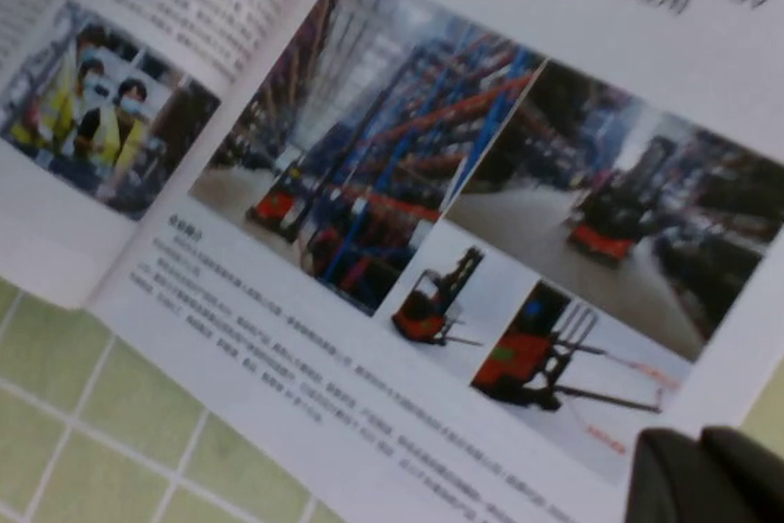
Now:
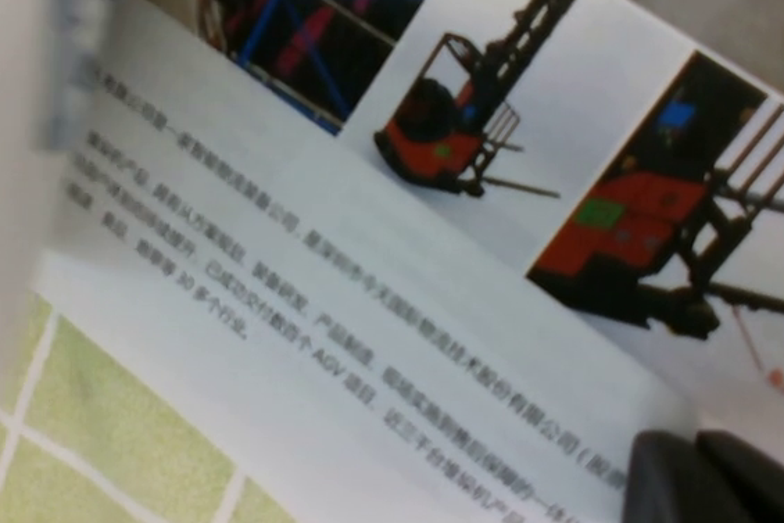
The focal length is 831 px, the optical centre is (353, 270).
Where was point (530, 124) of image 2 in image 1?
[467, 311]
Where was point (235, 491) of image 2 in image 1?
[313, 516]
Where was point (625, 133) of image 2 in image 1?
[511, 316]
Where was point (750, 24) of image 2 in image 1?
[562, 267]
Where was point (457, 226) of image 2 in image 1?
[433, 362]
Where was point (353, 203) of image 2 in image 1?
[380, 352]
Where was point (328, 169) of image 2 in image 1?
[367, 335]
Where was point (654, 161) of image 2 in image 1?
[525, 328]
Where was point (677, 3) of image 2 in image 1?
[530, 258]
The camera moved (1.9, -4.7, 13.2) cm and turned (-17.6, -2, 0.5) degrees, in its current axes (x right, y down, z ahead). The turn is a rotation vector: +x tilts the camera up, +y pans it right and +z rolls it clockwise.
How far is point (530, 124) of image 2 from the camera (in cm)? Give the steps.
Same point in image 1: (467, 311)
Lens distortion: small
Corrected for the turn = (467, 311) rotated by (17.6, 2, -0.5) degrees = (500, 49)
Shift in y = 49 - 124 = -75 px
Pixels from centre = 49 - 270 = -221 px
Depth = (focal length * move down - pixels from centre * move ahead) / shift = (831 * (-4.7) - (-221) * 13.2) / (-75) = (-3905.7 - (-2917.2)) / (-75) = -988.5 / (-75) = 13.2 cm
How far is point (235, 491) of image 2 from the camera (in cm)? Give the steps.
Same point in image 1: (313, 516)
Lens distortion: small
Corrected for the turn = (313, 516) rotated by (17.6, 2, -0.5) degrees = (344, 254)
Shift in y = 254 - 491 = -237 px
Pixels from centre = 254 - 270 = -16 px
Depth = (focal length * move down - pixels from centre * move ahead) / shift = (831 * (-4.7) - (-16) * 13.2) / (-237) = (-3905.7 - (-211.2)) / (-237) = -3694.5 / (-237) = 15.6 cm
